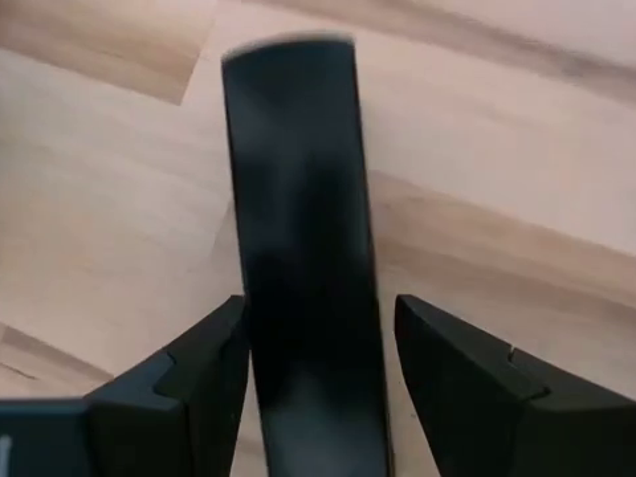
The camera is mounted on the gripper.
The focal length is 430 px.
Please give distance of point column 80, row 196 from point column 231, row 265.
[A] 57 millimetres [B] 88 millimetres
A
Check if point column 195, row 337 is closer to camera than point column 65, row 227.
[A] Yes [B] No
A
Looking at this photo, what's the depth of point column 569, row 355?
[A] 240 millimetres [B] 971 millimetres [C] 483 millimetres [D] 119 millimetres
D
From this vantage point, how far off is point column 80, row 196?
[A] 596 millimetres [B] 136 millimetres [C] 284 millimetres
B
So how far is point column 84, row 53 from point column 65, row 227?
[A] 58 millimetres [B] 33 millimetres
A
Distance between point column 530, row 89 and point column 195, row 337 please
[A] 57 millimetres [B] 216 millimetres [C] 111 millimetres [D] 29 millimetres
C
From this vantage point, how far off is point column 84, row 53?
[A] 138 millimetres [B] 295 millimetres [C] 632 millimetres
A
